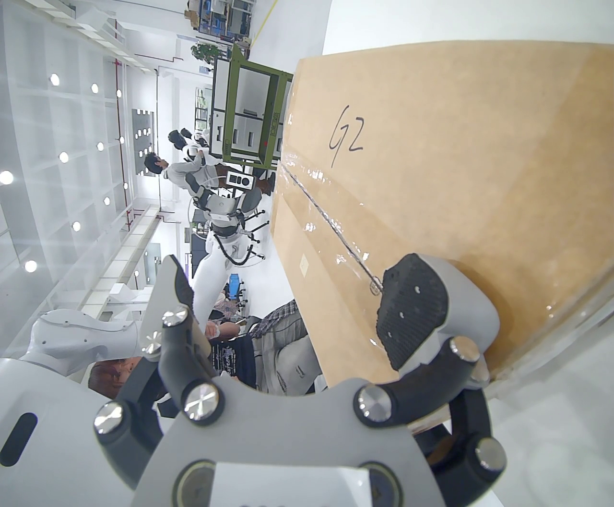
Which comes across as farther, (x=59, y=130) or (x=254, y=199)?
(x=59, y=130)

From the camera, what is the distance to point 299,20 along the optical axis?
2.352 m

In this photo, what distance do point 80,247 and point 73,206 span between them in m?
0.930

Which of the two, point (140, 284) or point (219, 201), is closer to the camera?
point (219, 201)

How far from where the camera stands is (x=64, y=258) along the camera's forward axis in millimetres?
4612

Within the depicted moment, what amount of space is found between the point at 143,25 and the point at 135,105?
177.5 centimetres

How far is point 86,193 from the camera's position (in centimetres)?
508.6

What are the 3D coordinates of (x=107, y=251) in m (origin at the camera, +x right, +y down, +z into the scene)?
(-4.938, 0.134, 5.642)

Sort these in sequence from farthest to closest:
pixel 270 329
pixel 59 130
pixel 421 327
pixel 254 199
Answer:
pixel 59 130, pixel 270 329, pixel 254 199, pixel 421 327

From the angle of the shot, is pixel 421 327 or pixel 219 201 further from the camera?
pixel 219 201

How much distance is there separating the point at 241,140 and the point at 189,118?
16.105 ft

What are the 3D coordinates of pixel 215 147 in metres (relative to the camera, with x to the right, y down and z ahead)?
(-0.681, -0.784, 1.792)

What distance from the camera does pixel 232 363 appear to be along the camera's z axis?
952 millimetres

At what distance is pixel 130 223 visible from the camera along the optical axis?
5998mm

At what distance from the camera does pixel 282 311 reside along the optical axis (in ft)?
3.471

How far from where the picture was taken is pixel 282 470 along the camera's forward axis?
47mm

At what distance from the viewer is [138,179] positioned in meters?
5.887

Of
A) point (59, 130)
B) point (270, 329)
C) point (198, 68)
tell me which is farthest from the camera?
point (198, 68)

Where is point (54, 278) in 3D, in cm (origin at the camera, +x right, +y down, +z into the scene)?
(-508.0, 65.1, 440.0)

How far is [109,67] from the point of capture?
5.063 m

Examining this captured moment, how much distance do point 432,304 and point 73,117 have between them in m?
7.114

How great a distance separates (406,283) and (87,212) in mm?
7208

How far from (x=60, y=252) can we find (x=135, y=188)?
2.289 meters
